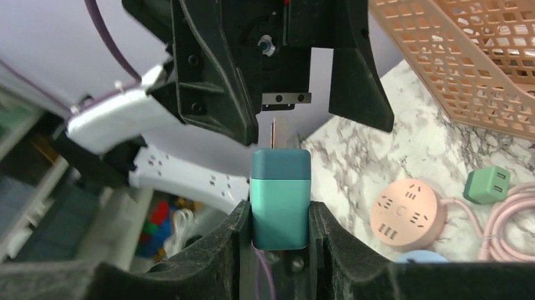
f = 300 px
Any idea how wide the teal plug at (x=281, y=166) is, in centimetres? About 2.6 cm across.
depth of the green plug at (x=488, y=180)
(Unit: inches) Roughly 14.4 in from the viewpoint.
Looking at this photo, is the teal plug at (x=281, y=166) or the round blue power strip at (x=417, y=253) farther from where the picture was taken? That would be the round blue power strip.
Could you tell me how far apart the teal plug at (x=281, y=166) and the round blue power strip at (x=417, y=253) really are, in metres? Estimated: 0.334 m.
